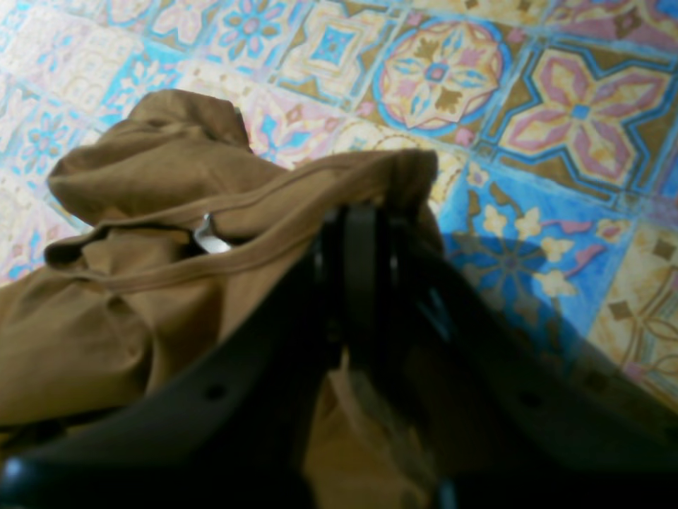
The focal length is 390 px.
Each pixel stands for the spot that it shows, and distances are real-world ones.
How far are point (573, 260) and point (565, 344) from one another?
0.041m

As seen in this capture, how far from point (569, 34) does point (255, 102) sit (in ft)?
0.701

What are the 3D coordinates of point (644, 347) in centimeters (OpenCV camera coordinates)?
(13.3, 4.1, 15.8)

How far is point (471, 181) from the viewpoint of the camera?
0.692ft

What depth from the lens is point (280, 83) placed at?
294 mm

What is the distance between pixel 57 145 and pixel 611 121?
0.459m

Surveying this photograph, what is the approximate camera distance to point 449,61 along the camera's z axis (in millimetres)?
238

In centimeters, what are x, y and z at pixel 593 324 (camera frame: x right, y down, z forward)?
(11.7, 3.2, 16.8)

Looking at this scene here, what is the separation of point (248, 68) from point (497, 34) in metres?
0.188

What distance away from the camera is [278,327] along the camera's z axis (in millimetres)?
74

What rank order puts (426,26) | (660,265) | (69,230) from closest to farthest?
(660,265)
(426,26)
(69,230)

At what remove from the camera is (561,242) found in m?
0.183

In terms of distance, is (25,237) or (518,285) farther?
(25,237)

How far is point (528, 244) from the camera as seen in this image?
0.189m

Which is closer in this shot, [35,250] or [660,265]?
[660,265]

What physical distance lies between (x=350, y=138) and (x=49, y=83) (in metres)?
0.378

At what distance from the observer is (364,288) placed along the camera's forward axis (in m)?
0.088

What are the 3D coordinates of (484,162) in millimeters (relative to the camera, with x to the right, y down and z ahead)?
(82, -51, 210)

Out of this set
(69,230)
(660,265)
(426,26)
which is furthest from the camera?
(69,230)

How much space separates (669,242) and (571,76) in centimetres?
10.3

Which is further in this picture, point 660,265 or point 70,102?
point 70,102

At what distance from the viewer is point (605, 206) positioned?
0.586 ft

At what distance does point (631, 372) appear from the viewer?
0.516 feet
